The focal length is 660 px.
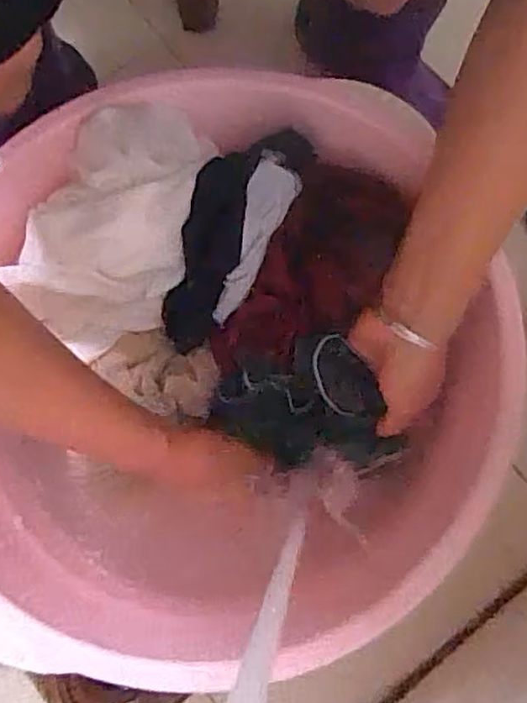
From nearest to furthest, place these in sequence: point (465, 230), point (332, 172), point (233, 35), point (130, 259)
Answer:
point (465, 230), point (130, 259), point (332, 172), point (233, 35)

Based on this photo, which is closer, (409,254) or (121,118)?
(409,254)

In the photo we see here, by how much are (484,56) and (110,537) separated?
1.287 feet

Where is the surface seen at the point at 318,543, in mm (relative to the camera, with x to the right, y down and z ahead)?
(38, 126, 446)

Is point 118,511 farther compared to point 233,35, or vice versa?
point 233,35

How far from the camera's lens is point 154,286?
502 millimetres

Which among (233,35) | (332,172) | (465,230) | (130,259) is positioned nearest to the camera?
(465,230)

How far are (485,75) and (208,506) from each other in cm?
34.2

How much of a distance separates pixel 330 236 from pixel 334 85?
108 mm

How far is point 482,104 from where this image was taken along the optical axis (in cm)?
33.9

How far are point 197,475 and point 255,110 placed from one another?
27.2 centimetres

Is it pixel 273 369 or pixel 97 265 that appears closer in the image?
pixel 97 265

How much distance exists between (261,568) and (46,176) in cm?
31.6

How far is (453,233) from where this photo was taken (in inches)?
14.85

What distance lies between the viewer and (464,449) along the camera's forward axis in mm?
406

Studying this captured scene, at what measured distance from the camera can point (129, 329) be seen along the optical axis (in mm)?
511

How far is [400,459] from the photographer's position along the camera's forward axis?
44.0cm

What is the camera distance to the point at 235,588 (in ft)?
1.54

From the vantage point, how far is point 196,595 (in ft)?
1.54

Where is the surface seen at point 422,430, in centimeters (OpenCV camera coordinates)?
(10.7, 5.1, 43.6)

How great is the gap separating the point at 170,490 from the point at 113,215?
20.2 centimetres

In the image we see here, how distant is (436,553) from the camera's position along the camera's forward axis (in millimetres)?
390

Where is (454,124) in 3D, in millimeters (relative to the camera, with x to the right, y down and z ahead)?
(109, -129, 357)
